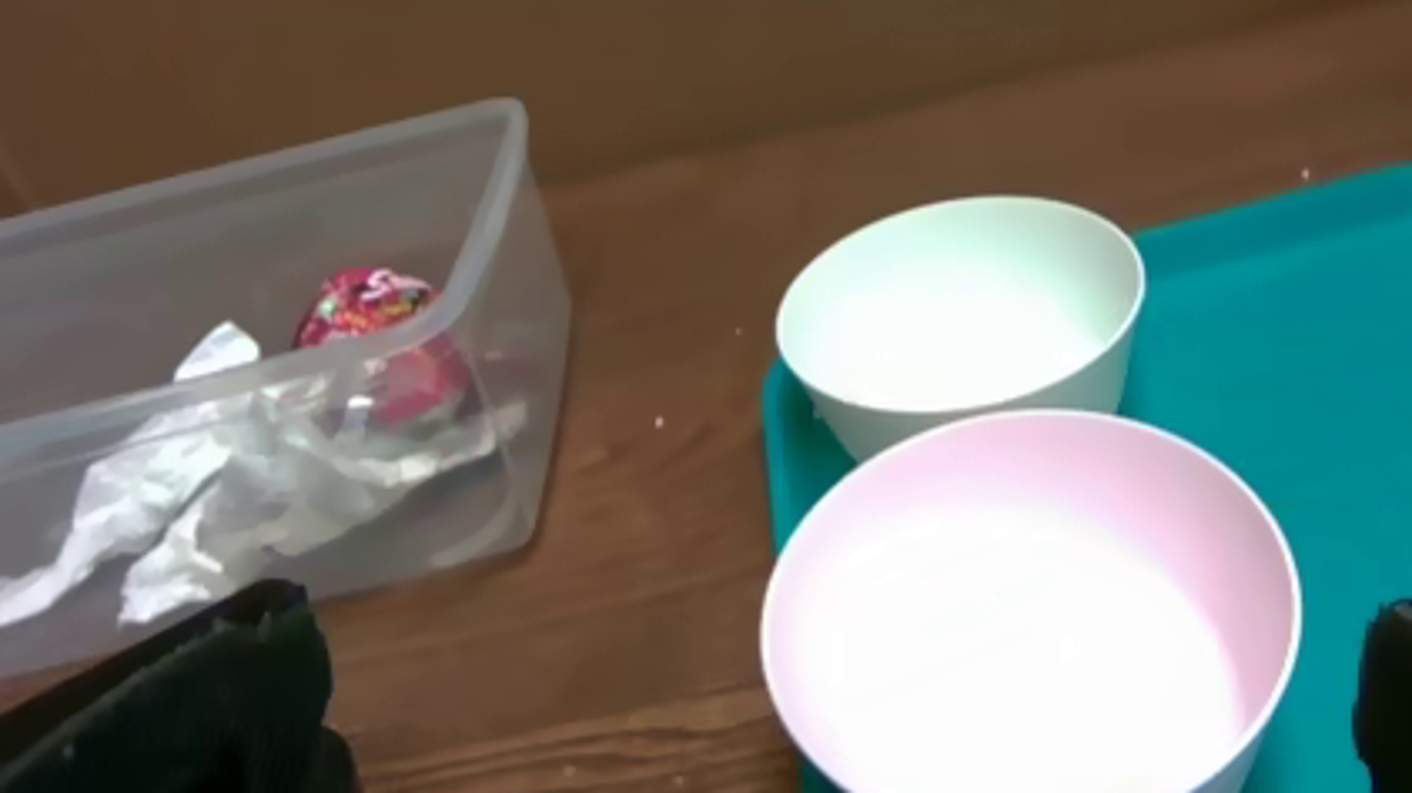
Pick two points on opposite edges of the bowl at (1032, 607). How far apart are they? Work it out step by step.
True span ≈ 11.6 cm
Edges: (761, 634), (1296, 634)
Span in pixels = 1296 − 761 = 535 px
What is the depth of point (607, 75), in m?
0.605
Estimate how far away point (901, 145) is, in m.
0.575
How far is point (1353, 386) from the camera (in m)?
0.346
